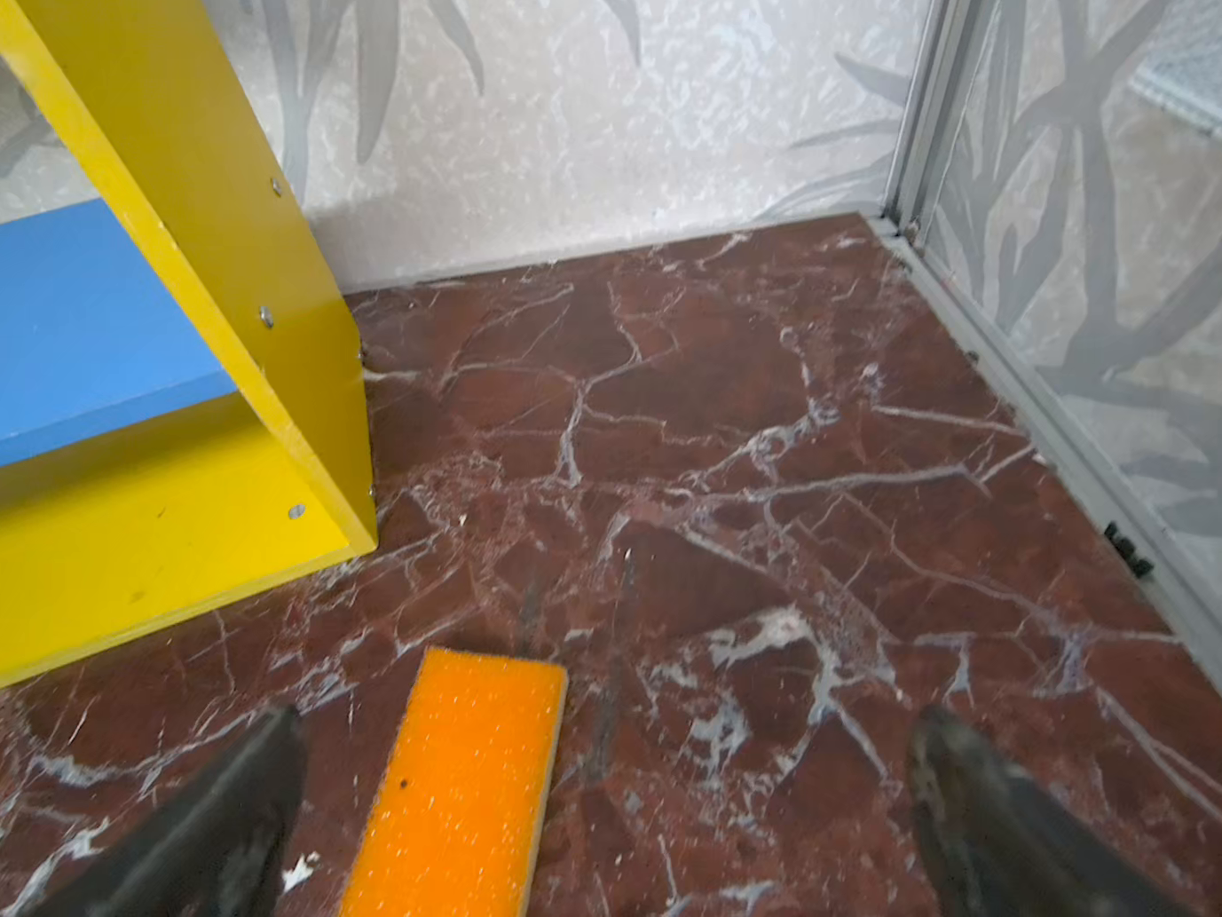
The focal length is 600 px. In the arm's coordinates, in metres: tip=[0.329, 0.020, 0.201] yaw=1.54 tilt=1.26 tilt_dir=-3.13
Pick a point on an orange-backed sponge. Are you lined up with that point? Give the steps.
Orange-backed sponge: pixel (446, 856)
Spot straight below the gripper: (659, 912)
Gap right in the image ≈ -0.084 m
Gap up in the image ≈ 0.016 m
Image right, in the arm's axes = (cos(yaw), sin(yaw)) = (cos(1.54), sin(1.54)) = (0.031, 1.000)
Image up, in the arm's axes = (-sin(yaw), cos(yaw)) = (-1.000, 0.031)
Move = gap right · image right + gap up · image up = -0.084 · (0.031, 1.000) + 0.016 · (-1.000, 0.031) = (-0.019, -0.084) m
New position = tip + move = (0.329, 0.020) + (-0.019, -0.084) = (0.310, -0.064) m
Length of the move = √((-0.019)² + (-0.084)²) = 0.086 m
Lined up (within 0.02 m)? 0.086 ≥ 0.02, so no
